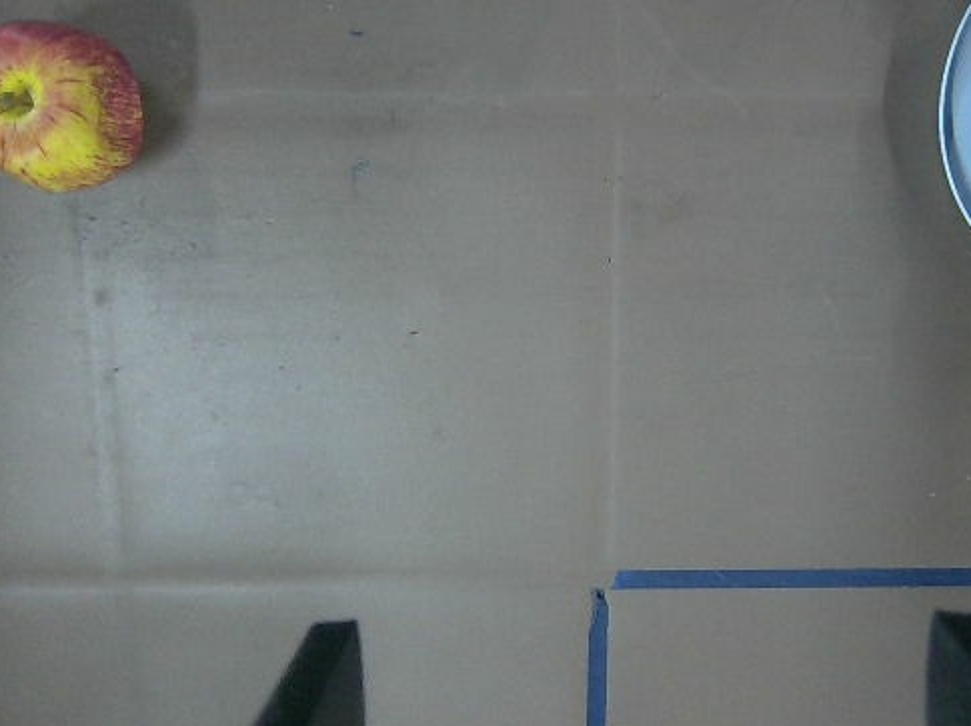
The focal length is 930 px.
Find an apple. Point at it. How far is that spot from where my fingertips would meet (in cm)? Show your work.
Where the fingertips would meet: at (641, 645), depth ≈ 16.0 cm
Apple: at (43, 95), depth ≈ 36.5 cm
Forward = object depth - fingertip depth = 36.5 - 16.0 = 20.5 cm
Right of the fingertips ≈ -22.3 cm
Down from the fingertips ≈ -14.0 cm
Straight-line distance = sqrt(forward^2 + right^2 + down^2) = sqrt(20.5^2 + (-22.3)^2 + (-14.0)^2) = 33.4 cm
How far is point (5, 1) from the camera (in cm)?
41.5
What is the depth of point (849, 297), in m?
0.45
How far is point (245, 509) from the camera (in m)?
0.46
